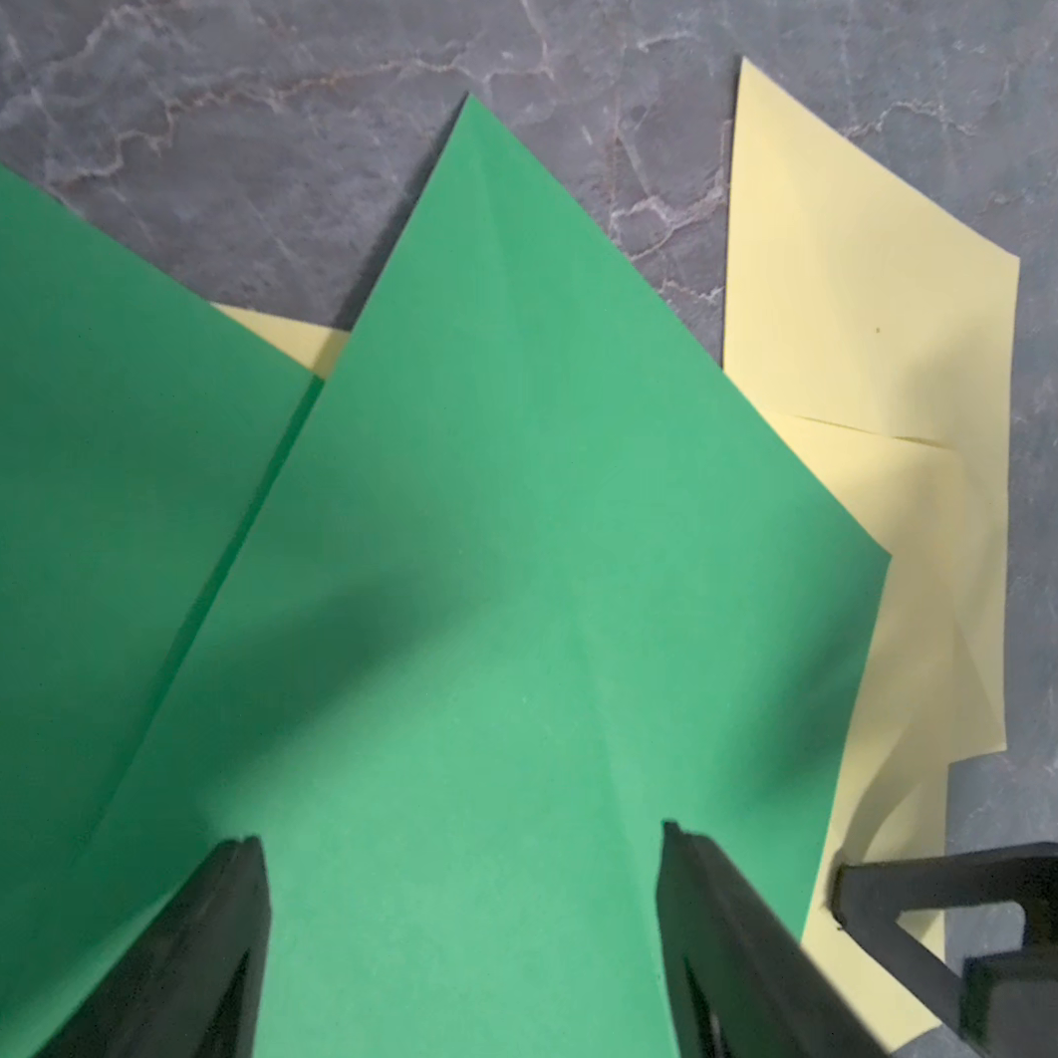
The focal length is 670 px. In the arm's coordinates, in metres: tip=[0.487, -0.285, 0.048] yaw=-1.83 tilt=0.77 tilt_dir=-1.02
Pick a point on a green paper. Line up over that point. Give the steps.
Green paper: at (533, 642)
Spot straight below the gripper: (365, 817)
Error right in the picture ≈ 0.038 m
Error up in the picture ≈ 0.027 m
Picture right, in the arm's axes = (cos(yaw), sin(yaw)) = (cos(-1.83), sin(-1.83)) = (-0.256, -0.967)
Picture up, in the arm's axes = (-sin(yaw), cos(yaw)) = (0.967, -0.256)
Move = error right * picture right + error up * picture up = 0.038 * (-0.256, -0.967) + 0.027 * (0.967, -0.256) = (0.016, -0.044) m
Goal = tip + move = (0.487, -0.285) + (0.016, -0.044) = (0.503, -0.329) m
Distance to move = sqrt(0.016^2 + (-0.044)^2) = 0.047 m
Lined up already (within 0.02 m)? 0.047 >= 0.02, so no
